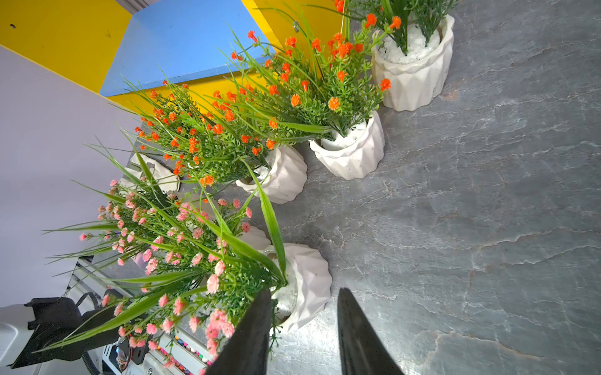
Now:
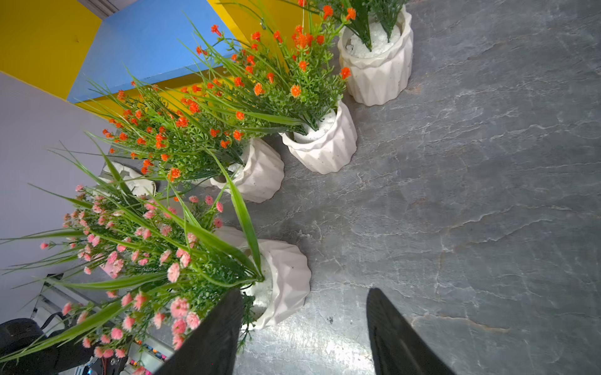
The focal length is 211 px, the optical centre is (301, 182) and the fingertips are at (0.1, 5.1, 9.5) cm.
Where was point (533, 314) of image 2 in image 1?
[571, 345]
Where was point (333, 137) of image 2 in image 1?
[362, 145]
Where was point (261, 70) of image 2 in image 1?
[295, 76]
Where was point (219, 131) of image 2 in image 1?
[250, 137]
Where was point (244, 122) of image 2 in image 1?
[277, 130]
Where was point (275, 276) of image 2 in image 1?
[300, 283]
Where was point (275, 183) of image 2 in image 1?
[298, 186]
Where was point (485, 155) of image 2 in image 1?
[526, 171]
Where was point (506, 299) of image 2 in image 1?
[542, 327]
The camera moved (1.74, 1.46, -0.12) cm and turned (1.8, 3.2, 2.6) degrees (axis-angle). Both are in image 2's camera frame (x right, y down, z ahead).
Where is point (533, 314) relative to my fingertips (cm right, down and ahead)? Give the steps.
Same point in image 1: (571, 345)
Lens distortion: small
Without the rotation = (571, 345) rotated by (-1.8, -3.2, -2.6) degrees = (554, 333)
Shift in x = 554 - 533 = 21 px
Pixels from centre = 554 - 301 = 253 px
Depth = (focal length * move right - pixels from centre * move ahead) / shift = (211 * 1.74 - 253 * (-0.12)) / 21 = (367.14 - (-30.36)) / 21 = 397.5 / 21 = 18.9 cm
Right of the camera ≈ 20.8 cm
Down from the camera ≈ 11.1 cm
From the fingertips = (right, down, depth) - fingertips = (20.8, 11.1, 18.9) - (0.1, 5.1, 9.5) = (20.7, 6.0, 9.4) cm
If I closed now, would that point be between the fingertips? no
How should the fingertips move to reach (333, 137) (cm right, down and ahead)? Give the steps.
Same point in image 1: (362, 145)
Lens distortion: small
Without the rotation = (362, 145) rotated by (-1.8, -3.2, -2.6) degrees = (348, 150)
Shift in x = 348 - 333 = 15 px
Pixels from centre = 348 - 301 = 47 px
Depth = (focal length * move right - pixels from centre * move ahead) / shift = (211 * 1.74 - 47 * (-0.12)) / 15 = (367.14 - (-5.64)) / 15 = 372.78 / 15 = 24.9 cm
Right of the camera ≈ 3.7 cm
Down from the camera ≈ -5.0 cm
From the fingertips = (right, down, depth) - fingertips = (3.7, -5.0, 24.9) - (0.1, 5.1, 9.5) = (3.6, -10.1, 15.4) cm
If I closed now, would that point be between the fingertips? no
